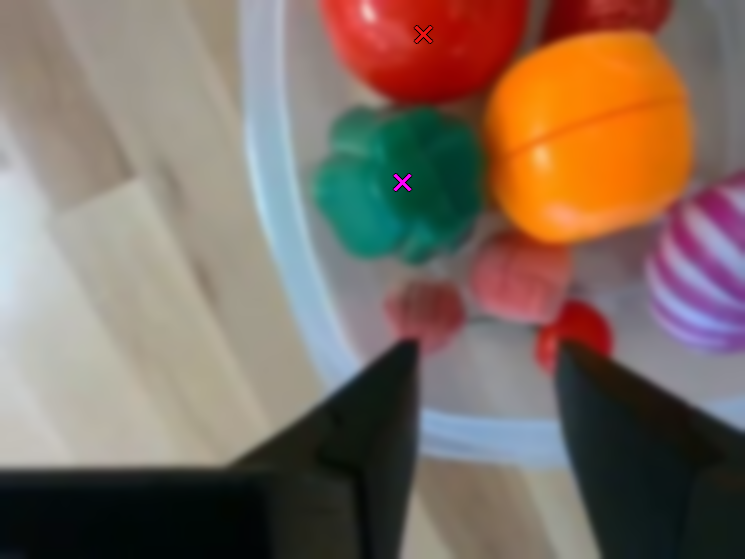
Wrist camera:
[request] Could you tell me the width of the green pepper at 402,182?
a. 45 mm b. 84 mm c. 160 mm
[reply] a.
